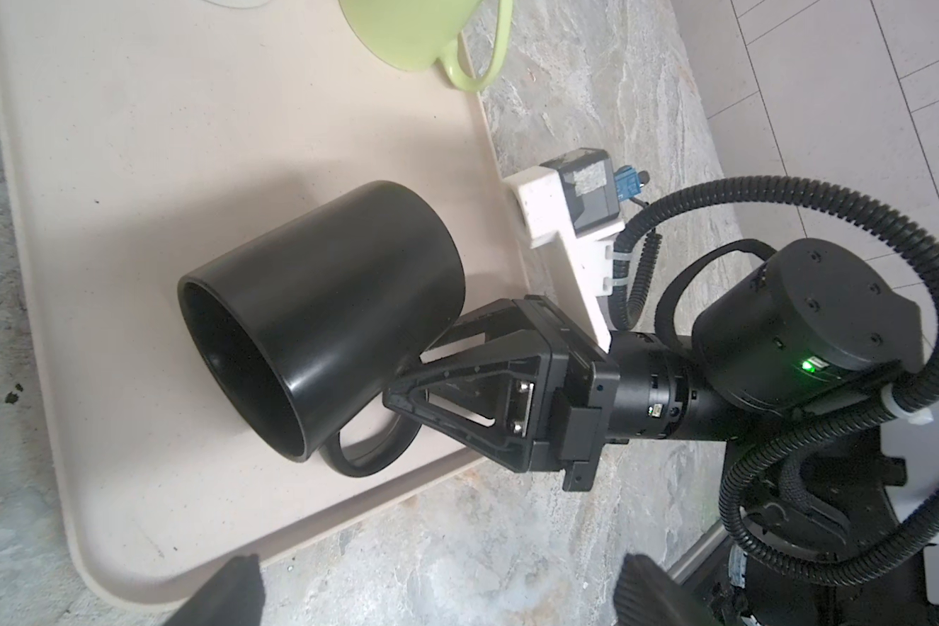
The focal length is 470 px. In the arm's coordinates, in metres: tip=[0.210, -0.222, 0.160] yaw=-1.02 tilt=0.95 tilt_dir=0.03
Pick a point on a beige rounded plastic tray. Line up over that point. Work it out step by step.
Beige rounded plastic tray: at (113, 184)
Where the gripper would land: (239, 524)
Error right in the picture ≈ -0.071 m
Error up in the picture ≈ 0.135 m
Picture right, in the arm's axes = (cos(yaw), sin(yaw)) = (cos(-1.02), sin(-1.02)) = (0.523, -0.852)
Picture up, in the arm's axes = (-sin(yaw), cos(yaw)) = (0.852, 0.523)
Move = error right × picture right + error up × picture up = -0.071 × (0.523, -0.852) + 0.135 × (0.852, 0.523) = (0.078, 0.131) m
Target = tip + move = (0.210, -0.222) + (0.078, 0.131) = (0.288, -0.091) m
Distance to move = √(0.078² + 0.131²) = 0.152 m
Lined up to begin with (within 0.02 m)? 0.152 ≥ 0.02, so no
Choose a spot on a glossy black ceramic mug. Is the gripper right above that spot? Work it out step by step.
Glossy black ceramic mug: at (327, 287)
Where the gripper would land: (239, 524)
Error right in the picture ≈ 0.003 m
Error up in the picture ≈ 0.081 m
Picture right, in the arm's axes = (cos(yaw), sin(yaw)) = (cos(-1.02), sin(-1.02)) = (0.523, -0.852)
Picture up, in the arm's axes = (-sin(yaw), cos(yaw)) = (0.852, 0.523)
Move = error right × picture right + error up × picture up = 0.003 × (0.523, -0.852) + 0.081 × (0.852, 0.523) = (0.071, 0.040) m
Target = tip + move = (0.210, -0.222) + (0.071, 0.040) = (0.281, -0.182) m
Distance to move = √(0.071² + 0.040²) = 0.081 m
Lined up (within 0.02 m)? 0.081 ≥ 0.02, so no
